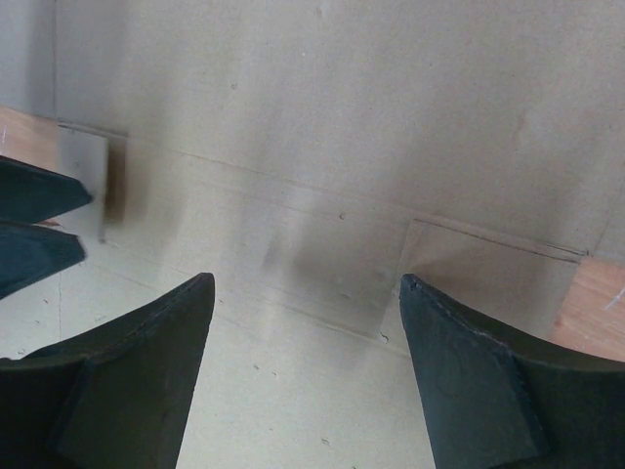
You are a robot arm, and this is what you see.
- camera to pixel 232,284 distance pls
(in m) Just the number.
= 0.184
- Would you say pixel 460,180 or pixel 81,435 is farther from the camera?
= pixel 460,180
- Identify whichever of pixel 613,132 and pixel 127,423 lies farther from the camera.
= pixel 613,132
